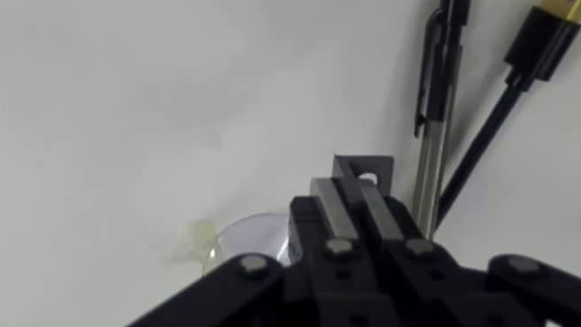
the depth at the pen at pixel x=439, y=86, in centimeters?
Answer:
19.6 cm
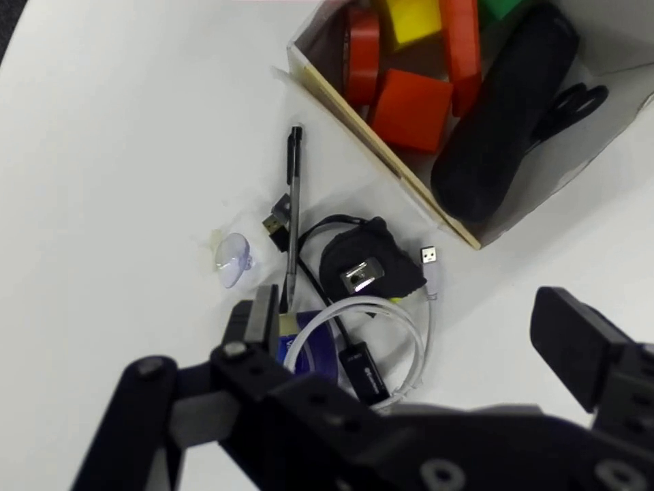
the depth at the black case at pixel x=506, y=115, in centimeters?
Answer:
30.6 cm
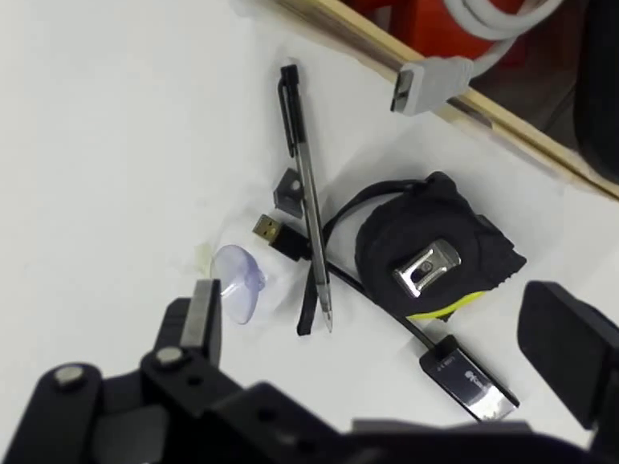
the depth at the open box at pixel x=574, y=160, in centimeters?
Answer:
21.2 cm
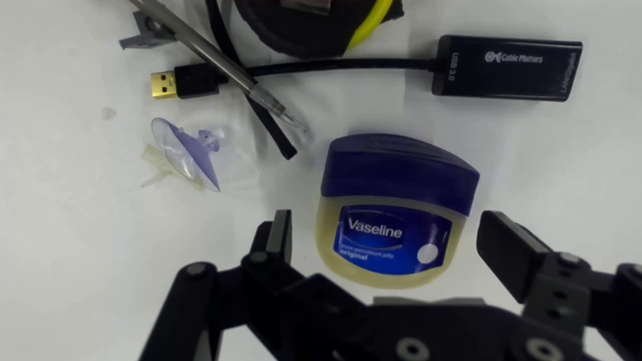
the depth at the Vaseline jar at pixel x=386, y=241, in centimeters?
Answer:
15.4 cm
